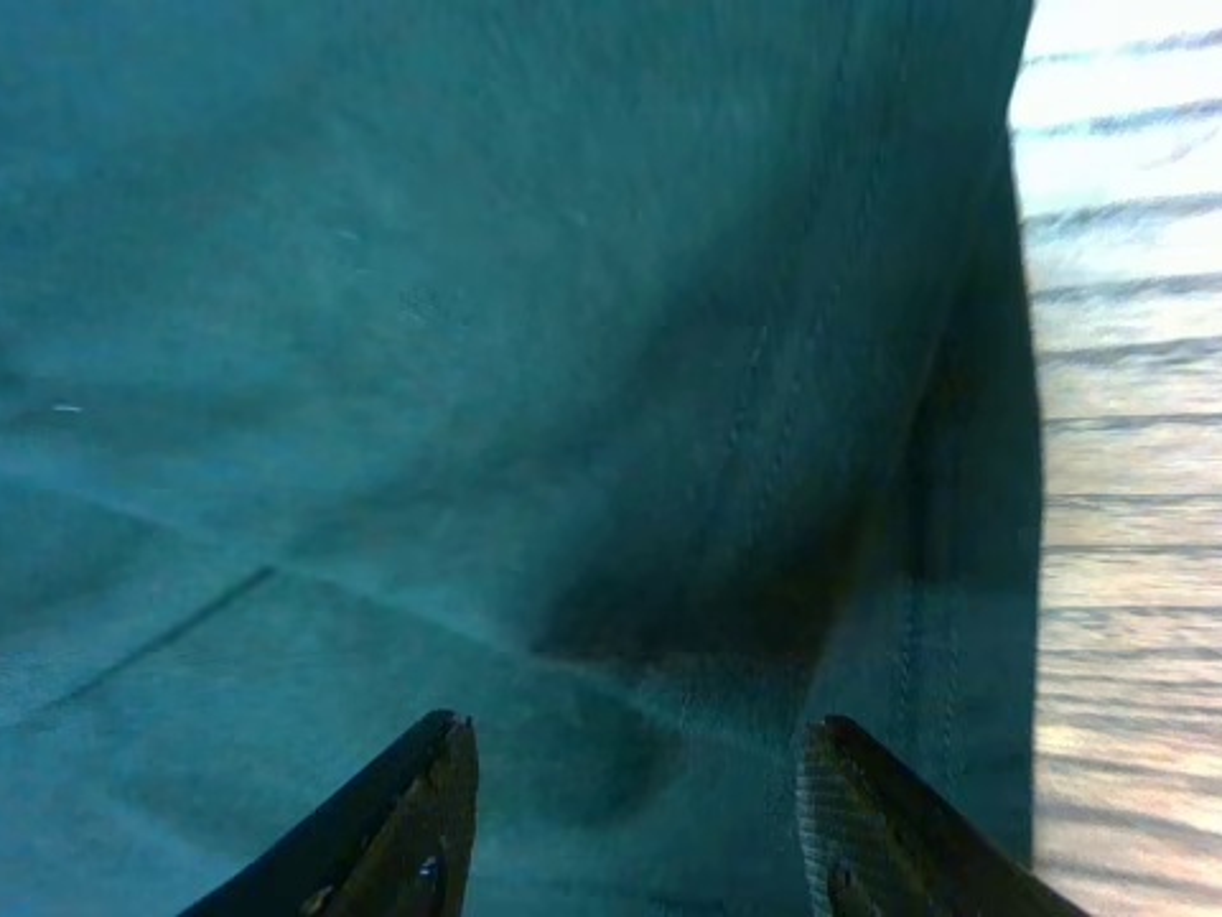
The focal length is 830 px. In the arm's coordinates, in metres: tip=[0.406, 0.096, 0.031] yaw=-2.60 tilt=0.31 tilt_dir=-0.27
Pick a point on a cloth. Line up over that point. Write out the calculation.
Cloth: at (428, 342)
Where the gripper would land: (686, 624)
Offset right in the picture ≈ -0.044 m
Offset up in the picture ≈ 0.044 m
Picture right, in the arm's axes = (cos(yaw), sin(yaw)) = (cos(-2.60), sin(-2.60)) = (-0.857, -0.516)
Picture up, in the arm's axes = (-sin(yaw), cos(yaw)) = (0.516, -0.857)
Move = offset right × picture right + offset up × picture up = -0.044 × (-0.857, -0.516) + 0.044 × (0.516, -0.857) = (0.060, -0.015) m
New position = tip + move = (0.406, 0.096) + (0.060, -0.015) = (0.466, 0.081) m
Length of the move = √(0.060² + (-0.015)²) = 0.062 m
Lined up before the move (within 0.02 m)? 0.062 ≥ 0.02, so no
